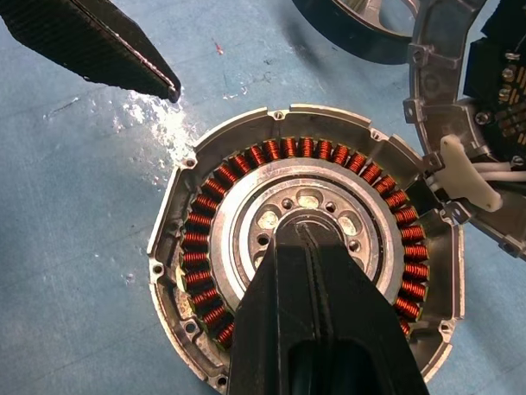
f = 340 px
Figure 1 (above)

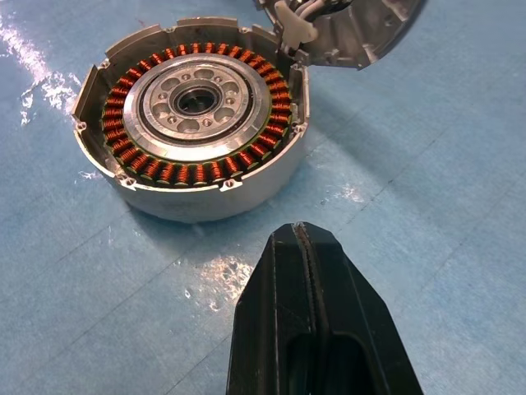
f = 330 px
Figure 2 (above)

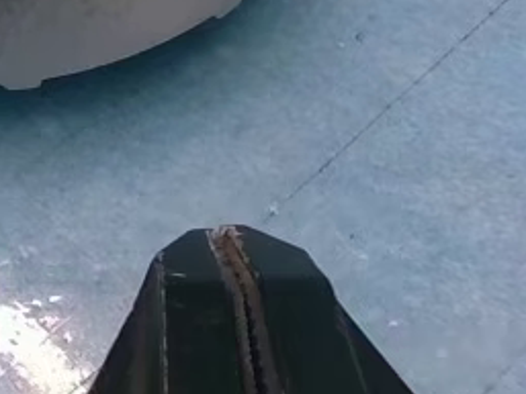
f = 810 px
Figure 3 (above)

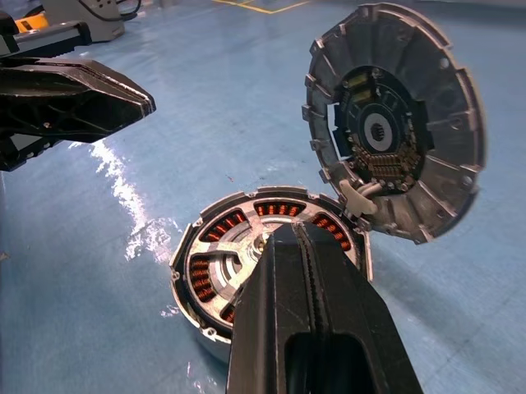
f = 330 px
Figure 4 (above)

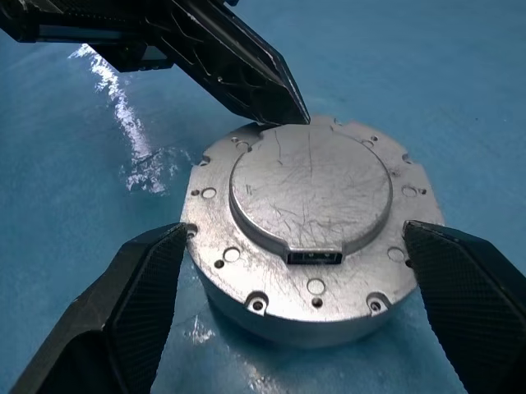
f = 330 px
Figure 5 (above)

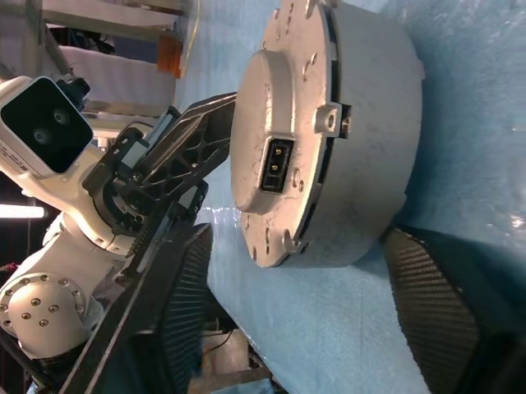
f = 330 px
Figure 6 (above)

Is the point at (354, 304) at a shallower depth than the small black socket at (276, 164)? Nope
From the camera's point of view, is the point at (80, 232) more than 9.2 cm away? Yep
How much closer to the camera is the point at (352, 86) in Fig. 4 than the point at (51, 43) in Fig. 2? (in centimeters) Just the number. 6.1
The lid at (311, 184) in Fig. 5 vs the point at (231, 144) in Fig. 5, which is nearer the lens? lid at (311, 184) in Fig. 5
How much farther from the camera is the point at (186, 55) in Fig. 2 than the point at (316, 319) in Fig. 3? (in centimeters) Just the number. 7.5
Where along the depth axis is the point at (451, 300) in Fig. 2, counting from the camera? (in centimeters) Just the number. 13.3
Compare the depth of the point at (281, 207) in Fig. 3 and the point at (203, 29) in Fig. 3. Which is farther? point at (203, 29) in Fig. 3
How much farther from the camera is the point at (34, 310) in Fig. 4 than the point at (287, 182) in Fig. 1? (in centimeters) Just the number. 7.4
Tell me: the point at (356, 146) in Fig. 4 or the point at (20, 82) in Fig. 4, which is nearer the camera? point at (20, 82) in Fig. 4
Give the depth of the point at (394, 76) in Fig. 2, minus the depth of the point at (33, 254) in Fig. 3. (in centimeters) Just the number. 5.7
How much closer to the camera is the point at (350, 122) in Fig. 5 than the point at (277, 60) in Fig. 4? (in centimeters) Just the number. 29.1
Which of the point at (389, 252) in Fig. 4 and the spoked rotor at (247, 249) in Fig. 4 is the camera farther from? point at (389, 252) in Fig. 4
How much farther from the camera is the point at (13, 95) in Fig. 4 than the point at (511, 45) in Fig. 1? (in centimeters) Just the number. 4.1
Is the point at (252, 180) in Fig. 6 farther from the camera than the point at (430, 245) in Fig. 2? Nope
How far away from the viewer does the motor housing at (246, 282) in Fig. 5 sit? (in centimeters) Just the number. 9.0
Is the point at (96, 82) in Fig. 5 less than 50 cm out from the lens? Yep
